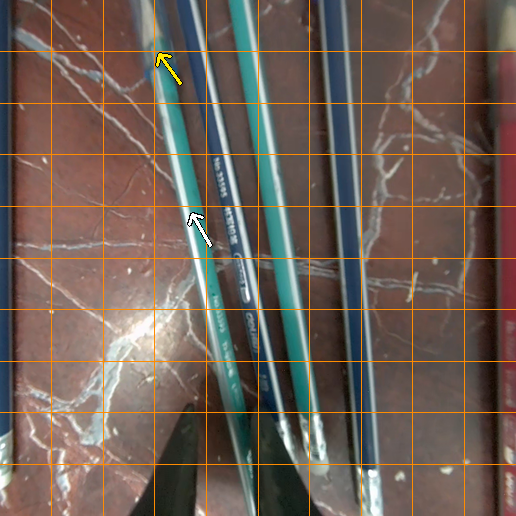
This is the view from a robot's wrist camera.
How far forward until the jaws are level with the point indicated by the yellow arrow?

3.9cm

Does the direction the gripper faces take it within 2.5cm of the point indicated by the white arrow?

No

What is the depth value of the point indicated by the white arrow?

9.2cm

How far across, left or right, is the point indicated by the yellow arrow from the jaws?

Left by 2.0cm

